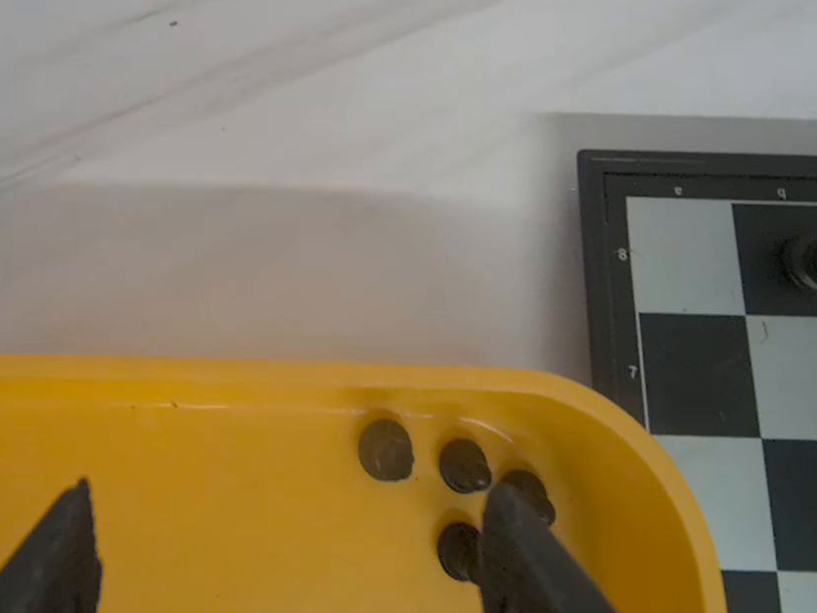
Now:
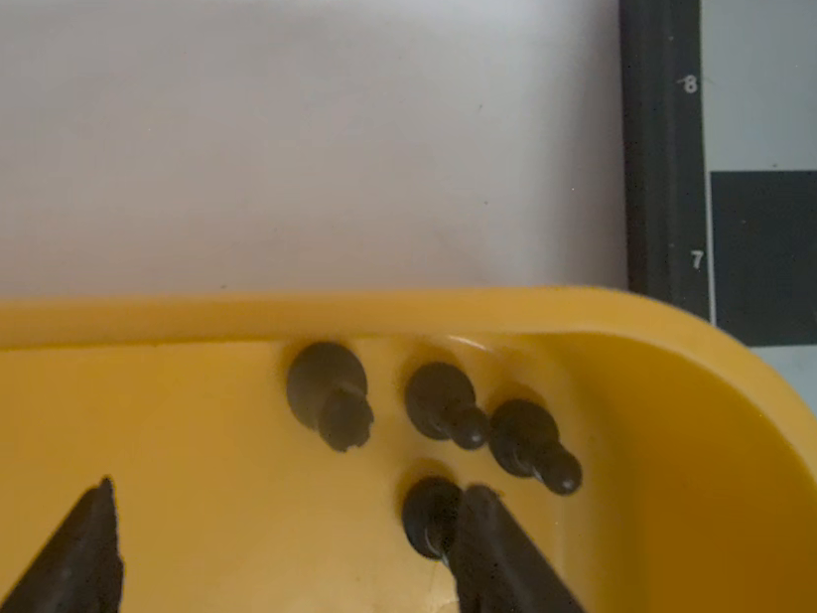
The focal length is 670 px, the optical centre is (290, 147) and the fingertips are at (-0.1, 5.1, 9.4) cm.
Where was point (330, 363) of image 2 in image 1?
[387, 429]
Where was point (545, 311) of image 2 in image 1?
[508, 381]
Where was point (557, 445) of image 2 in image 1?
[545, 500]
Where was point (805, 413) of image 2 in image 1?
[670, 463]
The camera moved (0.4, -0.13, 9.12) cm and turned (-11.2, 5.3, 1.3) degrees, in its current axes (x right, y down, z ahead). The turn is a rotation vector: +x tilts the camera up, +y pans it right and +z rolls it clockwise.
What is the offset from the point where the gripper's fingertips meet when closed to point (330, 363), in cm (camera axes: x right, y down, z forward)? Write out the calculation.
In image 1: (387, 429)
Lens distortion: small, but non-square pixels can throw off triangulation
Depth ≈ 14.0 cm
Right of the camera ≈ 0.8 cm
Down from the camera ≈ 4.2 cm
Offset = (right, down, depth) - fingertips = (0.8, 4.2, 14.0) - (-0.1, 5.1, 9.4) = (0.9, -0.9, 4.6) cm
Would the fingertips close on that exact spot? no
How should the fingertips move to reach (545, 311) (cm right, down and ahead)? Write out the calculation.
In image 1: (508, 381)
Lens distortion: small
Corrected for the turn = (508, 381) rotated by (11.2, -5.3, -1.3) degrees = (436, 234)
Parallax in x = 436 - 545 = -109 px
Pixels from centre = 436 - 290 = 146 px
Depth = (focal length · move right - pixels from centre · move ahead) / parallax = (670 · 0.4 - 146 · 9.12) / (-109) = (268 - 1331.52) / (-109) = -1063.52 / (-109) = 9.8 cm
Right of the camera ≈ 3.7 cm
Down from the camera ≈ 2.2 cm
Offset = (right, down, depth) - fingertips = (3.7, 2.2, 9.8) - (-0.1, 5.1, 9.4) = (3.8, -2.9, 0.4) cm
Would the fingertips close on that exact spot? no
